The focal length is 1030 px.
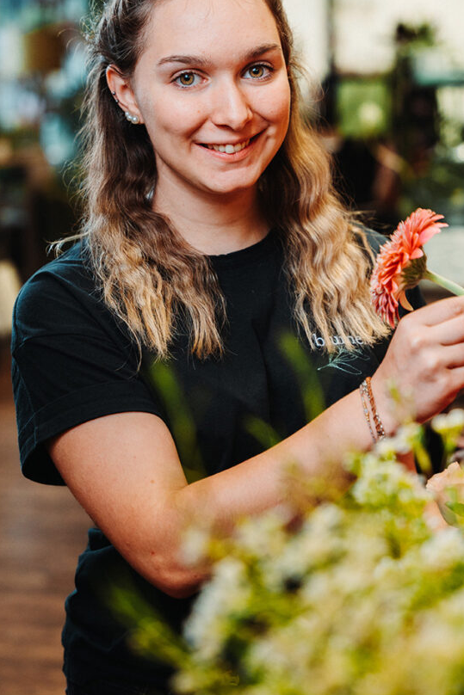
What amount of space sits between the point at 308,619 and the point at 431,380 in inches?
17.5

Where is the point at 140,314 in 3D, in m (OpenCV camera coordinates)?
(-0.11, -0.04, 1.26)

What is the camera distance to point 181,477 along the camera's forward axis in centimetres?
110

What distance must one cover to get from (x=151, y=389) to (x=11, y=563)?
255cm

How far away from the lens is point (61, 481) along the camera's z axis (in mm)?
1242

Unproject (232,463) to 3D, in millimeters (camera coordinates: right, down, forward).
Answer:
(0, 139, 1235)

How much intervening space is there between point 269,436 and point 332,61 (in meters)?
11.1

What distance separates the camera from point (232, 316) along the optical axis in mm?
1310

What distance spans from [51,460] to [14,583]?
2388 mm

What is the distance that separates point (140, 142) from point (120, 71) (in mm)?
128

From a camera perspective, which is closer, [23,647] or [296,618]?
[296,618]

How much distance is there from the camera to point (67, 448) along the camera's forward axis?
113 cm

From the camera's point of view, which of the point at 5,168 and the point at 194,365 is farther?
the point at 5,168

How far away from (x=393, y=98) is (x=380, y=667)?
4.46 meters

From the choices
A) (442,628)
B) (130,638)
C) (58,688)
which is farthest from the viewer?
(58,688)

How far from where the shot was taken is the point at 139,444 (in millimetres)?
1098

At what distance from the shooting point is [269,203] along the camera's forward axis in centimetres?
146

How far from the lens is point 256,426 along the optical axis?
47.7 inches

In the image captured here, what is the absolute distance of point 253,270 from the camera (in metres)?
1.37

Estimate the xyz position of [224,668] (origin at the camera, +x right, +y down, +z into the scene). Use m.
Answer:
(0.00, 0.19, 0.62)

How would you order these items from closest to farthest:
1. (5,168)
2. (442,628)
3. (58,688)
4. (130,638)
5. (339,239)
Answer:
(442,628), (130,638), (339,239), (58,688), (5,168)

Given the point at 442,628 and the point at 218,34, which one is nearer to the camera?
the point at 442,628

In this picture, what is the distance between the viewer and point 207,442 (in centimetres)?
123
